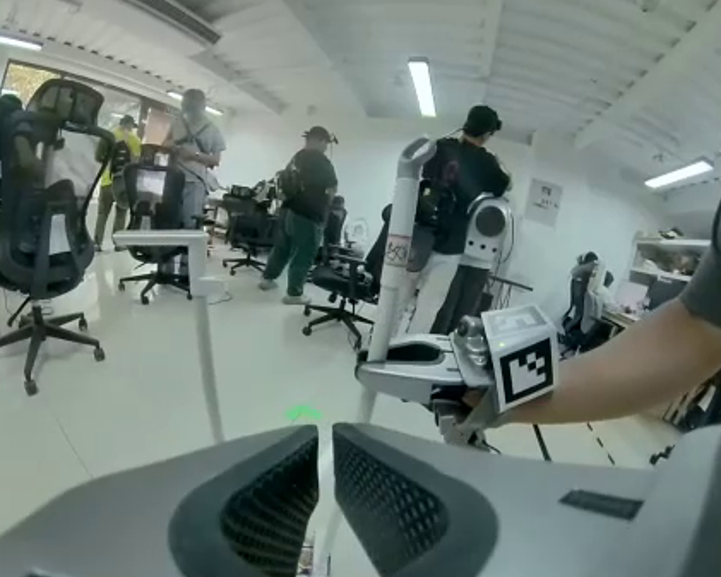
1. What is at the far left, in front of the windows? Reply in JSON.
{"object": "office chair"}
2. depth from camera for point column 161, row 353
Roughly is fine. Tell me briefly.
It's 4 feet away.
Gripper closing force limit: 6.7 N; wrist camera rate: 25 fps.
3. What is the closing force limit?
The gripper's closing force limit is 6.7 N.
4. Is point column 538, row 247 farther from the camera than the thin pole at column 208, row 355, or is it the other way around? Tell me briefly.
Point column 538, row 247 is deeper.
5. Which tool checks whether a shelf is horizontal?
A spirit level
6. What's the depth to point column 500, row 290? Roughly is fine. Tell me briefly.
Depth: 12 feet.
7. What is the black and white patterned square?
A fiducial marker
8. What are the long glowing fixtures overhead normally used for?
Lighting the room
